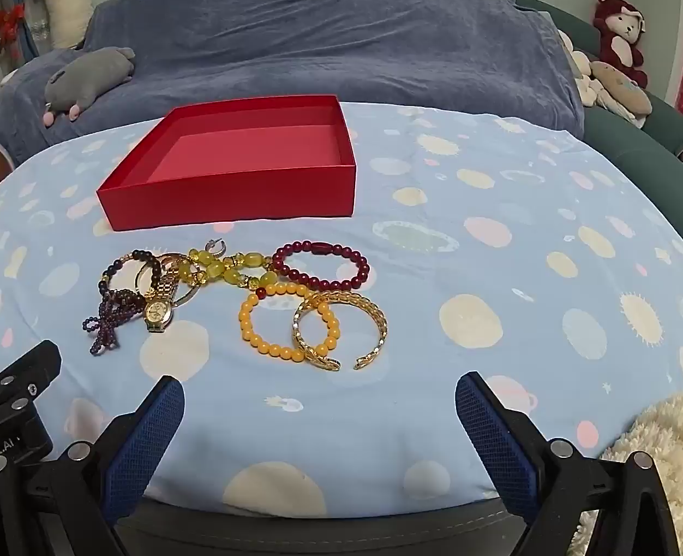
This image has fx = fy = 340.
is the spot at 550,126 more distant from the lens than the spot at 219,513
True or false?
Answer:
True.
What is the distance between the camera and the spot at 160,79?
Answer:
0.977 metres.
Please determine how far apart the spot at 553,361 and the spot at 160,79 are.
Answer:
1.387 metres.
